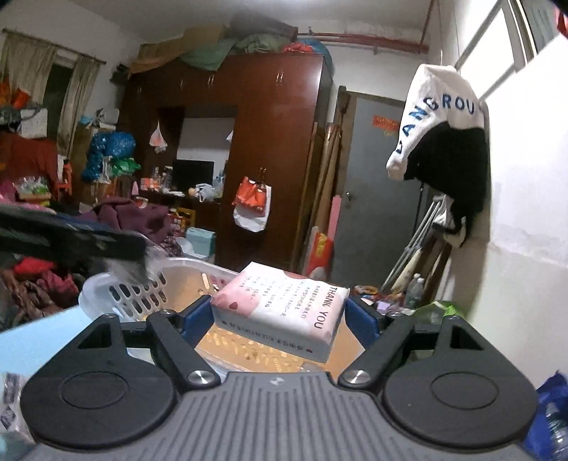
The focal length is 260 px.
Q: How far does the camera sit from the surface at (298, 81)?
[1] 124 centimetres
[2] 215 centimetres
A: 2
Q: The surface at (320, 102) — depth?
[1] 347 centimetres
[2] 96 centimetres
[3] 147 centimetres
[4] 226 centimetres
A: 4
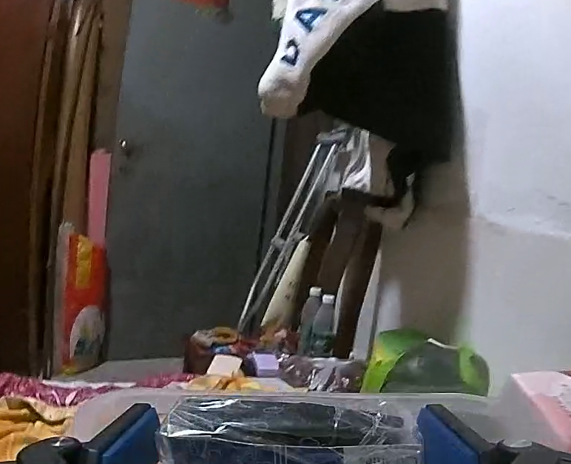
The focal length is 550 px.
Q: How far does the camera sit from the surface at (296, 86)?
[1] 110 centimetres
[2] 842 centimetres
[3] 428 centimetres
[4] 217 centimetres
A: 1
Q: The surface at (213, 271) — depth?
[1] 265 centimetres
[2] 120 centimetres
[3] 178 centimetres
[4] 395 centimetres
A: 1
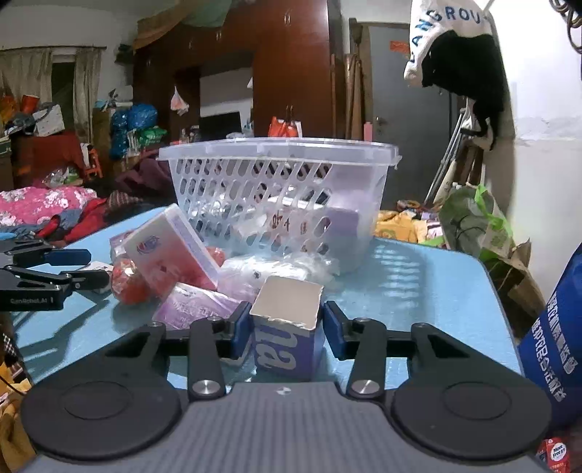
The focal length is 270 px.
Q: How far does the camera sit from the surface at (107, 52)?
[1] 253 centimetres
[2] 124 centimetres
[3] 30 centimetres
[4] 60 centimetres
A: 1
Q: The surface at (160, 94) — depth?
[1] 1640 centimetres
[2] 271 centimetres
[3] 494 centimetres
[4] 901 centimetres
A: 2
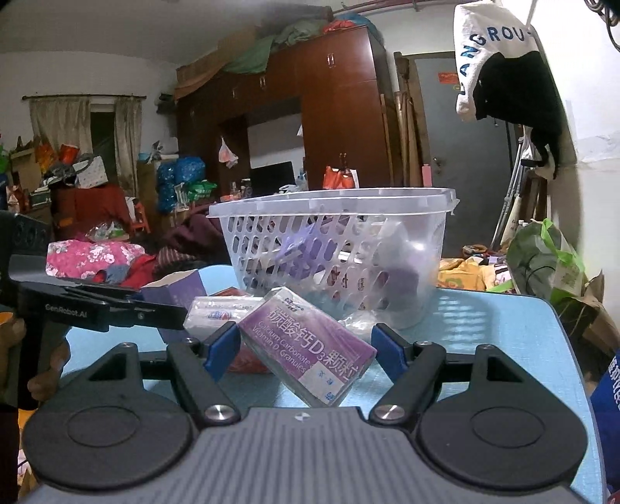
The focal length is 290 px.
Q: How far does the camera sit from the surface at (463, 397)?
[1] 6 centimetres
[2] 9 centimetres
[3] 2 centimetres
[4] 4 centimetres
A: 1
Q: The surface at (308, 111) — depth?
[1] 109 centimetres
[2] 364 centimetres
[3] 163 centimetres
[4] 244 centimetres
A: 4
